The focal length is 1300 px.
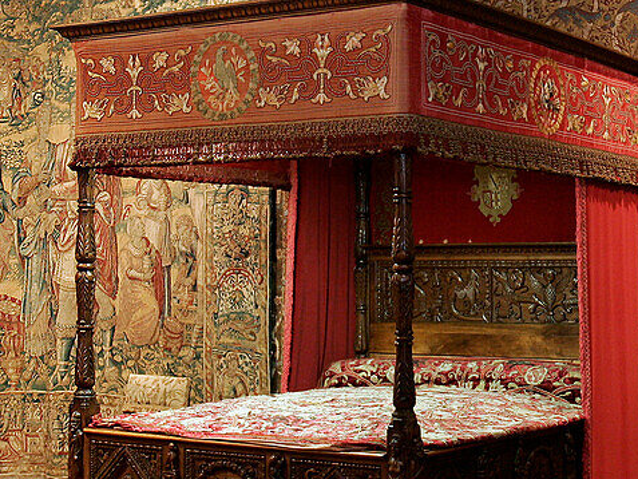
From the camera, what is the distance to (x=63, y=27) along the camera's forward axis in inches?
234

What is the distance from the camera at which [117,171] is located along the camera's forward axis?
20.2 ft

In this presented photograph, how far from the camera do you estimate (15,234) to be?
952 cm

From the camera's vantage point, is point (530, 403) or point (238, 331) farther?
point (238, 331)

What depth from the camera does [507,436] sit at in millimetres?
5782

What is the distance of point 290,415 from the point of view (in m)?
6.12

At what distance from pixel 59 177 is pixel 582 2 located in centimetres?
401

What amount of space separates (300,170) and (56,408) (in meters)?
2.86

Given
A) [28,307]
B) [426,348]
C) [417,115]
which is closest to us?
[417,115]

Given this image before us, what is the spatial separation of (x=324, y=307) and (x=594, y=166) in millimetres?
2065

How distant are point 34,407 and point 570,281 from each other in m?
4.20

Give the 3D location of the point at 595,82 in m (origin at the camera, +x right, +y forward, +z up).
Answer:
(1.37, 6.41, 0.78)

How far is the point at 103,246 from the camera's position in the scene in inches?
361

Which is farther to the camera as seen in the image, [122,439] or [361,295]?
[361,295]

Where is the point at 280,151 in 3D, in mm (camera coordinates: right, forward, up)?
(-155, 5373, 357)

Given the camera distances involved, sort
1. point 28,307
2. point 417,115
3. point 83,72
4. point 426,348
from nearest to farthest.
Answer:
point 417,115
point 83,72
point 426,348
point 28,307

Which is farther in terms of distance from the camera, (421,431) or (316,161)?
(316,161)

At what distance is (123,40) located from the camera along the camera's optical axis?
19.3 feet

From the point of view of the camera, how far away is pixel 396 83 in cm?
505

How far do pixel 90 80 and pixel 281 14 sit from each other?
113 centimetres

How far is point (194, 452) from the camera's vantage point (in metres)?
5.69

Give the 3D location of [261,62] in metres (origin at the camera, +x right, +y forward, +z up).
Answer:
(-0.23, 5.43, 0.73)

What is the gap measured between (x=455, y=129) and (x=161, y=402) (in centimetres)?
405
